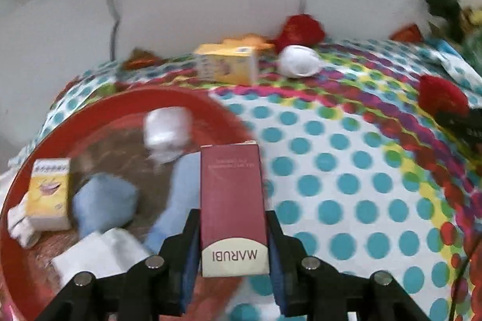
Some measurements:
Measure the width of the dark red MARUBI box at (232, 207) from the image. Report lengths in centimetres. 2.7 centimetres.
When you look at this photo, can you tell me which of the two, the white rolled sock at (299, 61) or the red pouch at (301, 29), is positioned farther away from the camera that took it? The red pouch.
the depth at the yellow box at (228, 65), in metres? 0.315 metres.
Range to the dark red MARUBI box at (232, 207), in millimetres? 100 millimetres.
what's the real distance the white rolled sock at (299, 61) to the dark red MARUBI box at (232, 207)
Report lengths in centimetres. 26.6 centimetres.
